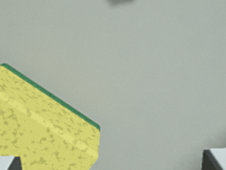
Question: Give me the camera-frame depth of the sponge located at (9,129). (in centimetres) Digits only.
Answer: 13.5

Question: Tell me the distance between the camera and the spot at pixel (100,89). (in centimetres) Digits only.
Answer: 16.7

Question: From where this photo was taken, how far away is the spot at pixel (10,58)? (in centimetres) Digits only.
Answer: 16.2

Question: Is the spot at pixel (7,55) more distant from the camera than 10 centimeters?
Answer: Yes.

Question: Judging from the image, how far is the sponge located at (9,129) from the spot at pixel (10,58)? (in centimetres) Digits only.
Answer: 4.5

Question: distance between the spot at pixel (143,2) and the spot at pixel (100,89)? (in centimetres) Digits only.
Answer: 5.1

